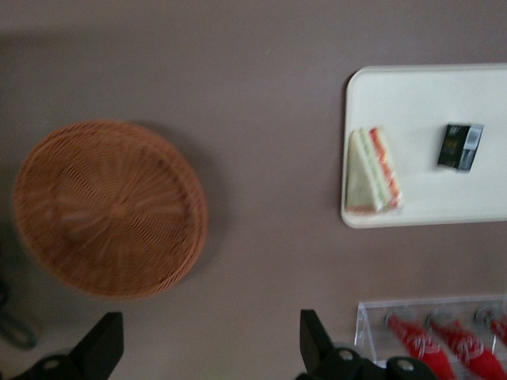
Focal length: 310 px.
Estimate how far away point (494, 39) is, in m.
0.492
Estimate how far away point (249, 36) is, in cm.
47.4
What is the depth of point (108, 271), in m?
0.531
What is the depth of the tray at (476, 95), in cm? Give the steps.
Real span ≈ 27.5 cm
Opposite edges: (423, 66), (423, 224)
Span in pixels = 224 - 66 = 158 px
Distance = focal length · real span / span in pixels = 310 · 27.5 / 158 = 54.0 cm
